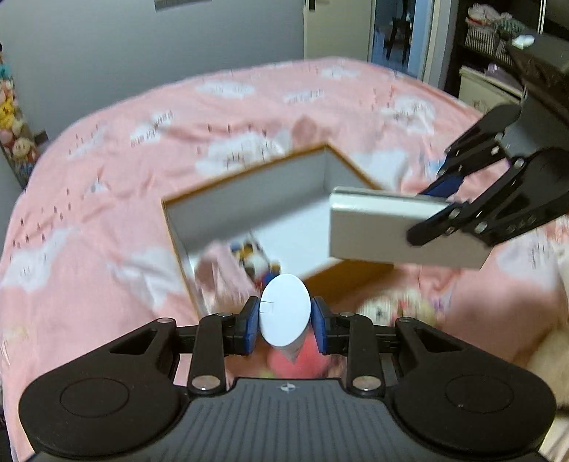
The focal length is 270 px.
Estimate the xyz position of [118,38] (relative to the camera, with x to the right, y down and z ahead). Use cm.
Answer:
(-115.3, -134.5, 127.1)

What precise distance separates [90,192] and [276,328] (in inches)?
25.43

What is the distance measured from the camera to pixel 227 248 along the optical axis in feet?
1.15

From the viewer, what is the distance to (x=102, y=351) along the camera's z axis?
0.06 metres

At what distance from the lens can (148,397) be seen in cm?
4.8

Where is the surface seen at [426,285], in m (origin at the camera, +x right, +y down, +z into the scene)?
(0.221, 0.084, 0.380)

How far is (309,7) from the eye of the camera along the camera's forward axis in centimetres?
164.9

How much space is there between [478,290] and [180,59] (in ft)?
7.08

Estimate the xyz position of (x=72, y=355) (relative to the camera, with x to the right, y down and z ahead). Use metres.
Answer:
(-0.227, 0.131, 0.202)

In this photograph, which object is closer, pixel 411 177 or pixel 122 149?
pixel 411 177

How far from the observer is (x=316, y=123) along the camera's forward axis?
56.1 centimetres

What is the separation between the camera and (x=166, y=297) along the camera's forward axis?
35.6cm

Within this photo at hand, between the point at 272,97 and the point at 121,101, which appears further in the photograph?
the point at 121,101

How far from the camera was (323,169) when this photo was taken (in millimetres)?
489

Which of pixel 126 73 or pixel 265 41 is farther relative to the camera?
pixel 265 41

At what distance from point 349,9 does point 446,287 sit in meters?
2.52

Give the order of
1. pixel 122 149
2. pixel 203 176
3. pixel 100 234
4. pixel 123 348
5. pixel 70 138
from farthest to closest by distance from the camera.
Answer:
pixel 70 138 → pixel 122 149 → pixel 203 176 → pixel 100 234 → pixel 123 348

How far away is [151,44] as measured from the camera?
4.727ft

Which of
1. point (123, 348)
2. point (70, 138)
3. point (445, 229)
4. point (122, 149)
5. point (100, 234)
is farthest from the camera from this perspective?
point (70, 138)

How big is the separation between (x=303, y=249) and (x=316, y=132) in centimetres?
27.4

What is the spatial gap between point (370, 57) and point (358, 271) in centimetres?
277.1

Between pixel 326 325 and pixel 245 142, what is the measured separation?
55.8 cm

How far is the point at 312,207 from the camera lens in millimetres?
505
